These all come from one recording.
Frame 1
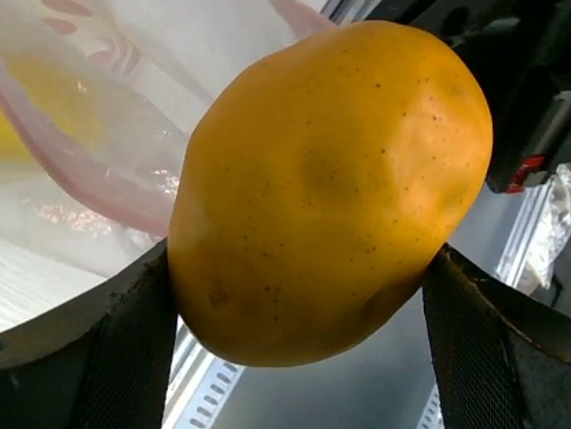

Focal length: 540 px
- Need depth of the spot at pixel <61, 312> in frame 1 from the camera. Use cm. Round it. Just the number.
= 9
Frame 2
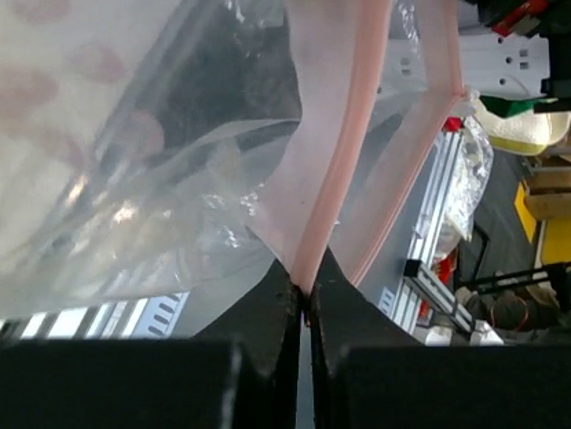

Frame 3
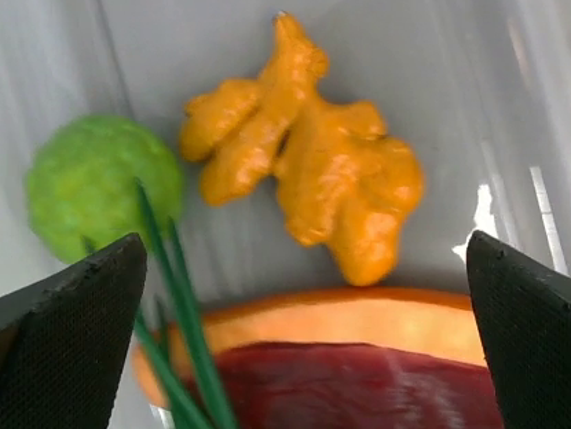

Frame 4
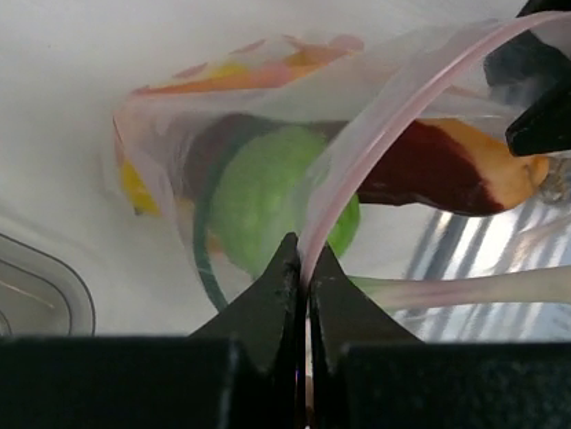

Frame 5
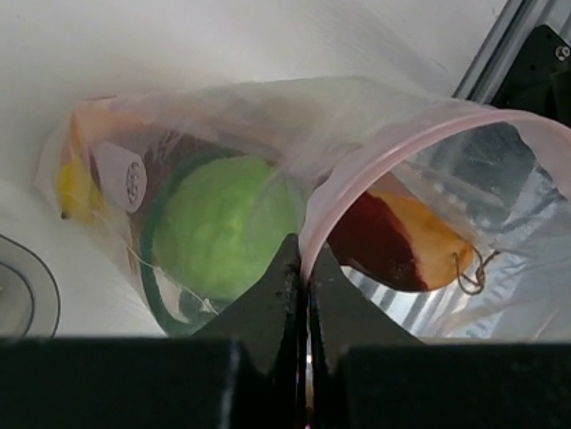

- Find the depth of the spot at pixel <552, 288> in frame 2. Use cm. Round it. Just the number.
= 276
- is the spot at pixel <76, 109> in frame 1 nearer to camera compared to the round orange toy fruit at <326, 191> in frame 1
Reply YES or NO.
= NO.
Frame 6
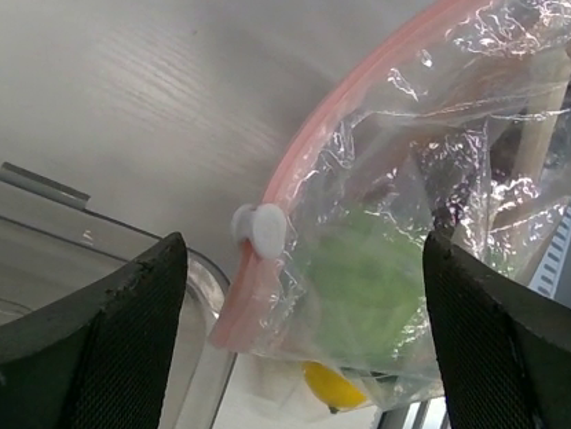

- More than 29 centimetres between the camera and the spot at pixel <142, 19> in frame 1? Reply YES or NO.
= YES.
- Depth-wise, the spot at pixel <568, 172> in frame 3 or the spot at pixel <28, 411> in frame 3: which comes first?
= spot at pixel <28, 411> in frame 3
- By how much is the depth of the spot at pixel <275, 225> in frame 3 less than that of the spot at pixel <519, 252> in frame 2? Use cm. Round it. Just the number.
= 349
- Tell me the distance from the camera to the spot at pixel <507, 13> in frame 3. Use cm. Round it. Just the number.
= 25
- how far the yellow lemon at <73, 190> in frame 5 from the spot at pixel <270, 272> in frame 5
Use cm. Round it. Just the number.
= 30
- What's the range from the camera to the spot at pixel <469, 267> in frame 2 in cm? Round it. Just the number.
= 311
